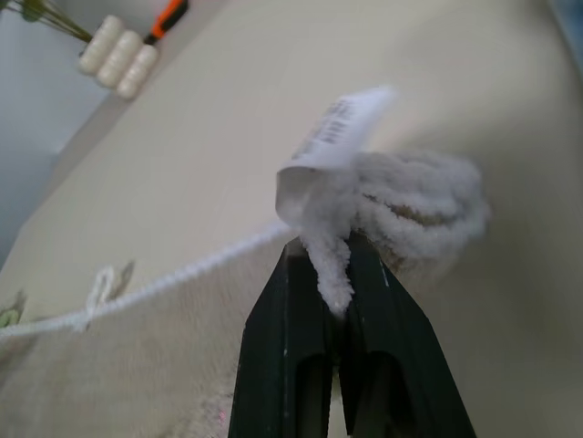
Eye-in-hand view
> Which of the point at (480,304) or the point at (213,342) is the shorter distance from the camera?
the point at (480,304)
> Of the point at (347,282) and the point at (452,128), which has the smaller depth?
the point at (347,282)
> Is the gap between the camera and the point at (172,411) smaller than 24 cm?
yep
> Pick the farther one: the point at (185,393) or the point at (498,233).
the point at (185,393)
> How far is the point at (172,411) away from the point at (452,128)?
16.7 cm
> If you stretched a string from the point at (480,304) straight to the point at (213,342), how long would it be?
11.4 cm
